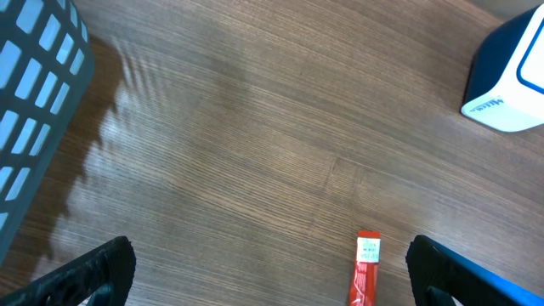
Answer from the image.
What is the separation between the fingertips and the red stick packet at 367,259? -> around 0.251 m
